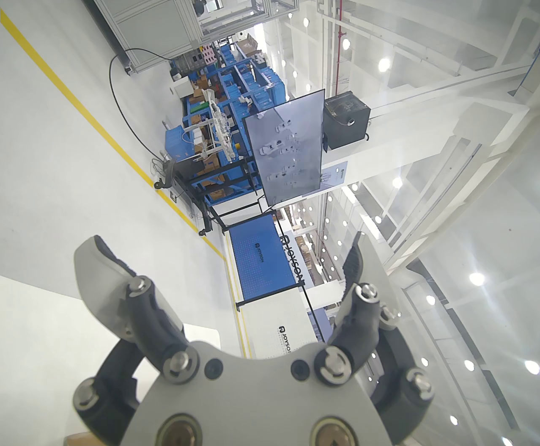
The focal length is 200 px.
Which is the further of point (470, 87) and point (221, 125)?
point (470, 87)

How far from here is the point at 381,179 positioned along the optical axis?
15.159 feet

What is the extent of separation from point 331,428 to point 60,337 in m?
0.413

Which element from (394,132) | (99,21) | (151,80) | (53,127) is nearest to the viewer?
(53,127)

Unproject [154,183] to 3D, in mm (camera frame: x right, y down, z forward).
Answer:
(-1148, -398, 1935)

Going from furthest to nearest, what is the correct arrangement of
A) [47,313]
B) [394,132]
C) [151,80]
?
[394,132] → [151,80] → [47,313]

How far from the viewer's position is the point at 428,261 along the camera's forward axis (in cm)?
425.3

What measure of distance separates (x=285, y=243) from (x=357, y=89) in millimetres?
3780

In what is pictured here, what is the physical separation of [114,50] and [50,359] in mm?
2932

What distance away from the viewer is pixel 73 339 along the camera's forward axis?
0.279m

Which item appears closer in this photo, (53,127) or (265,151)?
(53,127)

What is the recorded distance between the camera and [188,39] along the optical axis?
2.068 m

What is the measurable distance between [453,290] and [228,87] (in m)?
5.872

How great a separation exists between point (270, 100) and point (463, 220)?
152.58 inches

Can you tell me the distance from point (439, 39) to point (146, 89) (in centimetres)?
406.5

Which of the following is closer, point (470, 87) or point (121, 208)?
point (121, 208)

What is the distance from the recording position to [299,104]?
1.856m

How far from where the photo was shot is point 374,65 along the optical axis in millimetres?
3924

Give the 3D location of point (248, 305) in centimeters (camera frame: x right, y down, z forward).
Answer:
(-34.1, 130.4, 316.7)

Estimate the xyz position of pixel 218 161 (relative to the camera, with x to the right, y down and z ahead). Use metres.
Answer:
(-0.718, -0.857, 2.815)

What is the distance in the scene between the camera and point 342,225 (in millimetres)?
6262

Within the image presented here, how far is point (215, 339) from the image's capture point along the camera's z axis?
775 mm

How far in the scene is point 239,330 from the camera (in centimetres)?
296.3
